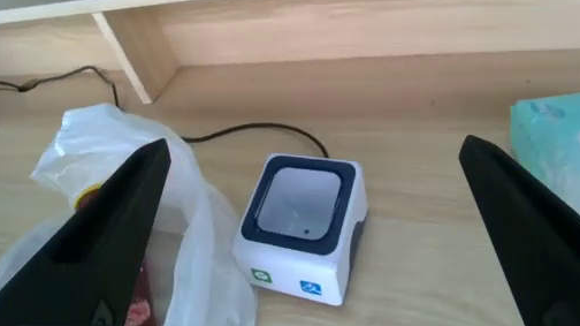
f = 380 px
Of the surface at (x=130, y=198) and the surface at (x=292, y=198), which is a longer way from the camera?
The surface at (x=292, y=198), I'd say.

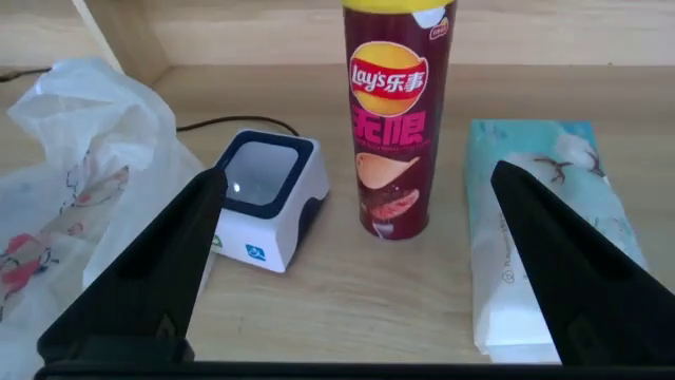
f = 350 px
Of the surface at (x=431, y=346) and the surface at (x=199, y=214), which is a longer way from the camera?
The surface at (x=431, y=346), I'd say.

